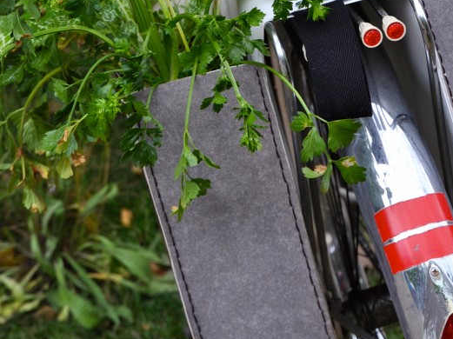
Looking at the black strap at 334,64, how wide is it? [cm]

It's about 4.8 centimeters across.

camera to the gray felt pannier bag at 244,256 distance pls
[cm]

About 136.4 centimeters.

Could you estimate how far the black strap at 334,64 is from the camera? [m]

It's about 1.332 meters away.

